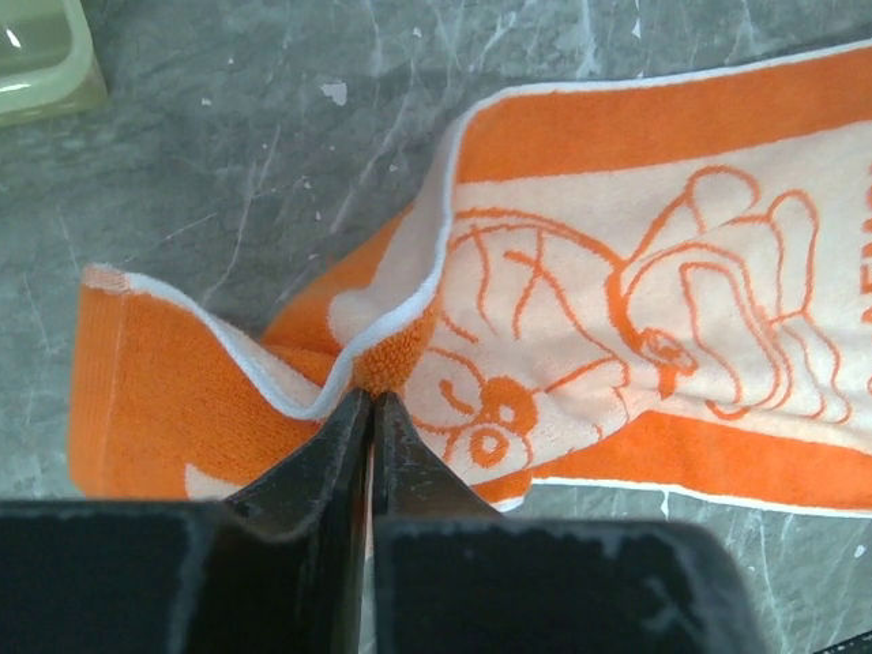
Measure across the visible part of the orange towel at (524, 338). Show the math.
True size: about 22.9 cm
Edge pixels: (524, 87), (524, 492)
Apparent size = 492 - 87 = 405 px
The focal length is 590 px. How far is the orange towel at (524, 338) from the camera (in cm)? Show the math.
Depth = focal length * true size / apparent size = 590 * 22.9 / 405 = 33.4 cm
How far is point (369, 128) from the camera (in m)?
0.301
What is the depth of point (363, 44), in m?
0.294
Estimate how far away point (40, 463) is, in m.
0.281
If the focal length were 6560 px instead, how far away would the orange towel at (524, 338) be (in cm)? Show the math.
Depth = focal length * true size / apparent size = 6560 * 22.9 / 405 = 370.9 cm
